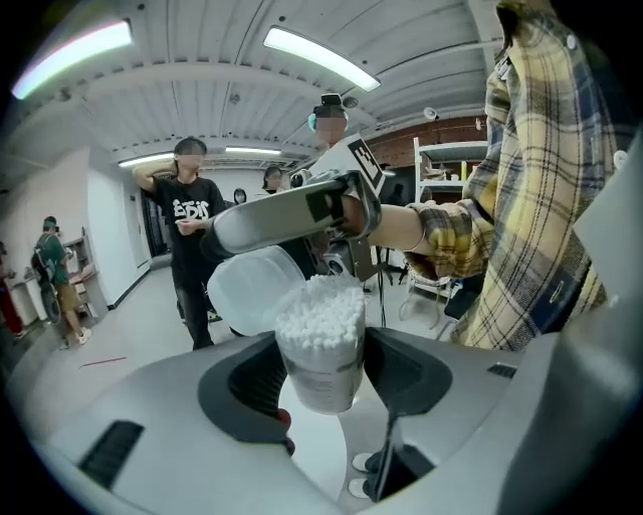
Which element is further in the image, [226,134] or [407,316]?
[226,134]

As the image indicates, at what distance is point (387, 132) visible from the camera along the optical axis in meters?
2.133

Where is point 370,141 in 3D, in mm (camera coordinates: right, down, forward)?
(919, -2262, 2497)

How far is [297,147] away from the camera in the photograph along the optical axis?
11.205 feet

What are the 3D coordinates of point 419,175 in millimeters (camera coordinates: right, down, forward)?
(1114, -942, 1472)

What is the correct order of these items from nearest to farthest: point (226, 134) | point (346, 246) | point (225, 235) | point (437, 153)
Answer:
point (225, 235) < point (346, 246) < point (437, 153) < point (226, 134)

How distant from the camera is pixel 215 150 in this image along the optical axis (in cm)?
273.5

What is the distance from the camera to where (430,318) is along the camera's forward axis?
54.50 inches

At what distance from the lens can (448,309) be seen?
34.77 inches

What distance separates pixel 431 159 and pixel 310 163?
3174 millimetres

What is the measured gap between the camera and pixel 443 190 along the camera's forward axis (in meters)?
1.636

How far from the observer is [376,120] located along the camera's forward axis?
7.158 ft

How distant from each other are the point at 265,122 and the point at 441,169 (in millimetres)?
2993

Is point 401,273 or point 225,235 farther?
point 401,273

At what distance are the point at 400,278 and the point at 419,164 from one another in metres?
1.686

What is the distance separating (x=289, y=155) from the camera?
3.767 metres

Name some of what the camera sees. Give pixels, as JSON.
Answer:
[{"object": "cotton swab container", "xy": [318, 364]}]

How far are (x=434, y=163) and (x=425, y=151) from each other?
52.9 centimetres
